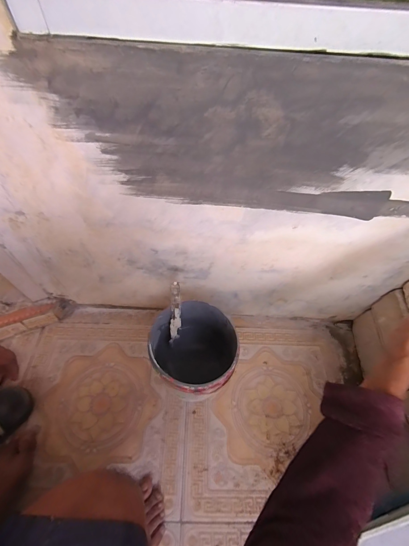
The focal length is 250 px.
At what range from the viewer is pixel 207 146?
323 millimetres

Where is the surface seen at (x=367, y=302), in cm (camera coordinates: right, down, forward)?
(40.9, 7.4, 63.7)

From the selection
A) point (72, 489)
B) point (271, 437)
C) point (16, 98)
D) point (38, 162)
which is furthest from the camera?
point (271, 437)

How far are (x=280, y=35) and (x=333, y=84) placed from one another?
71 millimetres

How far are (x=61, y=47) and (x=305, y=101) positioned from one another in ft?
0.821

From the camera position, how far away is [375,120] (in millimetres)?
283

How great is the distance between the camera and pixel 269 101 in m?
0.274

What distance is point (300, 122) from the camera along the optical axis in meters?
0.290

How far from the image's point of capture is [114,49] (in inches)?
9.64

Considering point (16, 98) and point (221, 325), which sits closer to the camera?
point (16, 98)

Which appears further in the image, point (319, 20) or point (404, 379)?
point (404, 379)

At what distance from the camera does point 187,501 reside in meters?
0.505

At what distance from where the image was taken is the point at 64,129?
1.032 ft

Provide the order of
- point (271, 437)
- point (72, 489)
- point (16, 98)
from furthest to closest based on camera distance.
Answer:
point (271, 437)
point (16, 98)
point (72, 489)

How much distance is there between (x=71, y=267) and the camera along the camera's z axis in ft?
1.850

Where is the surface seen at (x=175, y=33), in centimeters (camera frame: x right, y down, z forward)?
(-2.7, -22.4, 23.7)

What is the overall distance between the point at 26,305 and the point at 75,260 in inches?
9.96

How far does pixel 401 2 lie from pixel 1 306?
34.94 inches

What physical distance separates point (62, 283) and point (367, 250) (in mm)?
667

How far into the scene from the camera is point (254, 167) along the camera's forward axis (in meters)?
0.342

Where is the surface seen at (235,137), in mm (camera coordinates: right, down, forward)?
(38, -166, 312)

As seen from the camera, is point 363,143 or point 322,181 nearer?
point 363,143

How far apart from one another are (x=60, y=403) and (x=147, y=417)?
0.209 metres
